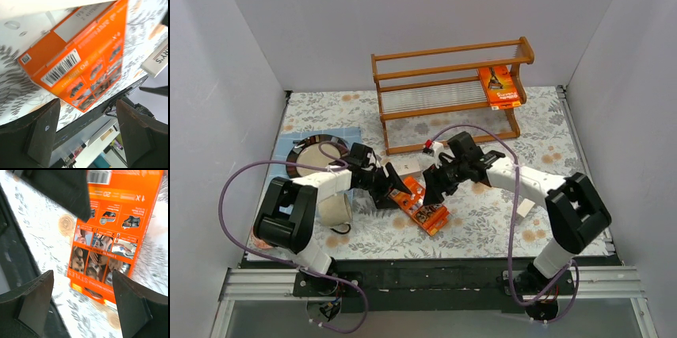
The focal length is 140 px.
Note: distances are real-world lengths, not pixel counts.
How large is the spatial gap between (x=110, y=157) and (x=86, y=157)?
38.01 inches

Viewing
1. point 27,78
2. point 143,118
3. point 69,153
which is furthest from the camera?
point 69,153

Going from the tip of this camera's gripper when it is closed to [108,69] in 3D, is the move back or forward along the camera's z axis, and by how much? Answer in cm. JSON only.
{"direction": "forward", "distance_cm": 3.2}

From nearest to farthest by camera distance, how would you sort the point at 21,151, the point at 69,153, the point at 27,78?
the point at 21,151
the point at 27,78
the point at 69,153

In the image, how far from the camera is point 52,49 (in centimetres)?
10.3

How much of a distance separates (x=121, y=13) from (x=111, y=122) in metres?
0.932

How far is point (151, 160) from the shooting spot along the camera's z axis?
6.7 centimetres

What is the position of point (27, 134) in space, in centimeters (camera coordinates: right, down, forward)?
(-3.0, 2.7, 7.4)

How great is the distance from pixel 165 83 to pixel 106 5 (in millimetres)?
728

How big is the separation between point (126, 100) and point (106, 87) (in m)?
0.358

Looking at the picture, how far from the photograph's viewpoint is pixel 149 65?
42.2 centimetres

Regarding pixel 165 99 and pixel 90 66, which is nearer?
pixel 90 66

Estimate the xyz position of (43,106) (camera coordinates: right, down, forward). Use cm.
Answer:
(-3.3, 1.9, 11.5)

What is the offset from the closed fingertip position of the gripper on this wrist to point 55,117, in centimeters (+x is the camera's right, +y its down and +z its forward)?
(-3.1, 1.3, -1.7)

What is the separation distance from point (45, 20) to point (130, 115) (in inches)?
3.63

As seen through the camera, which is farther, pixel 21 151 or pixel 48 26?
pixel 48 26

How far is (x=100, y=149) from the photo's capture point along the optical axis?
7.606 feet

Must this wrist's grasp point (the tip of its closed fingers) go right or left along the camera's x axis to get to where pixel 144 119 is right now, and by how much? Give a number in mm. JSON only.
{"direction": "right", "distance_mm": 36}

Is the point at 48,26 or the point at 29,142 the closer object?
the point at 29,142

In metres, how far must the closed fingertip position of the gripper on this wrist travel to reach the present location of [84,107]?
0.079

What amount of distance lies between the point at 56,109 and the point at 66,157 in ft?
2.283

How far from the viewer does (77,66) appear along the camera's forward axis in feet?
0.408

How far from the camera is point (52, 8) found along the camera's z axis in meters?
0.098

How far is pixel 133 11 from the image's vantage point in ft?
0.575

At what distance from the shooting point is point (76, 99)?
178mm

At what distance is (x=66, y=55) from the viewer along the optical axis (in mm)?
104

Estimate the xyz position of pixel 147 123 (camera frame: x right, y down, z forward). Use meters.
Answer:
(0.037, 0.024, 0.079)
